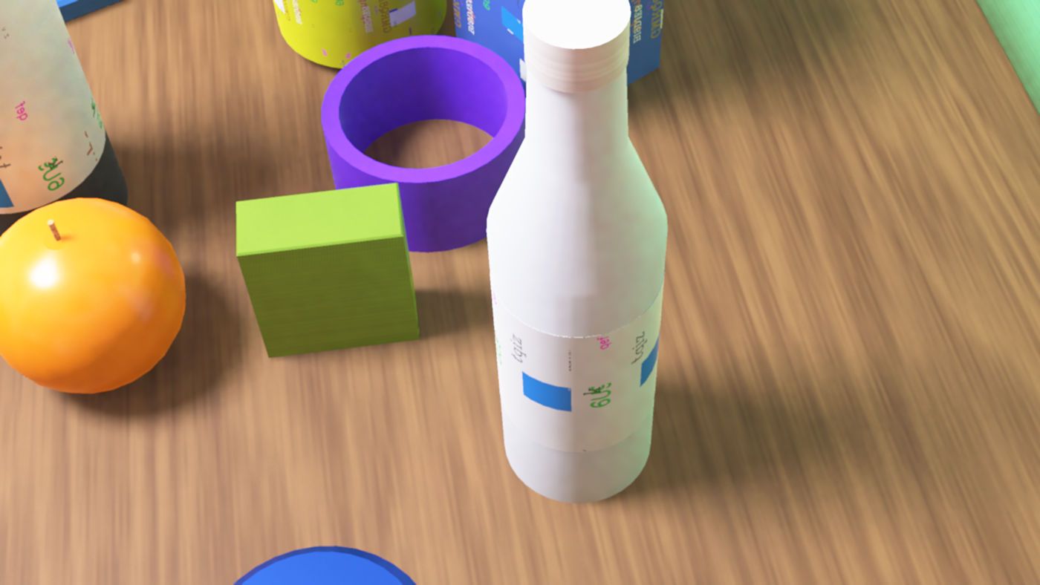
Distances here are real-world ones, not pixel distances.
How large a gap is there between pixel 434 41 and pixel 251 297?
6.30 inches

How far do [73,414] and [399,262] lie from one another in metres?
0.16

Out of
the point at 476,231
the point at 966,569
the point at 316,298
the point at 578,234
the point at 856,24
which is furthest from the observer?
the point at 856,24

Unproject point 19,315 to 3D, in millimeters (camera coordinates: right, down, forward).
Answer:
(-195, 9, 546)

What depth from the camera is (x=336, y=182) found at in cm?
64.2

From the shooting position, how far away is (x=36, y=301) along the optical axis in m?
0.54

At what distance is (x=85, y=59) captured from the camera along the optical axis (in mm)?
723

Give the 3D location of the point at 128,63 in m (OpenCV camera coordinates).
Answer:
(-0.201, -0.117, 0.720)

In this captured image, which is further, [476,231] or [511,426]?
[476,231]

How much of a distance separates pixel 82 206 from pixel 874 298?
0.34 m

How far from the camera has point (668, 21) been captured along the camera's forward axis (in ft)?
2.38

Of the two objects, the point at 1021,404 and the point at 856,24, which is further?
the point at 856,24

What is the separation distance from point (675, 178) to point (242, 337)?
0.699 feet

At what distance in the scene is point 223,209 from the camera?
2.161 feet

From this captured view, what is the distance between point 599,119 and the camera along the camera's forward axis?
0.41 metres

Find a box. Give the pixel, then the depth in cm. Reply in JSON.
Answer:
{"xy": [327, 269], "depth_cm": 56.3}

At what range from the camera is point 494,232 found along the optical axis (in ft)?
1.51

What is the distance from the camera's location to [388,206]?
0.56m
